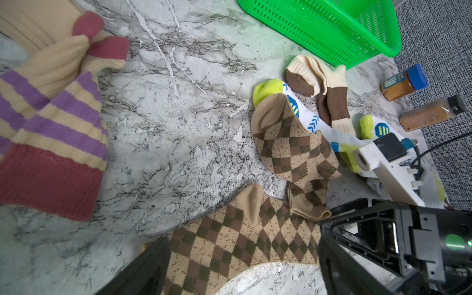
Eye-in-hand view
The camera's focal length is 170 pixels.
(1) What is the vector from the point where the gripper's fingertips close together to the tan-brown argyle sock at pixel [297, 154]? Camera axes: x forward, y right, z down. Unit: m.
Solution: [0.115, 0.072, -0.046]
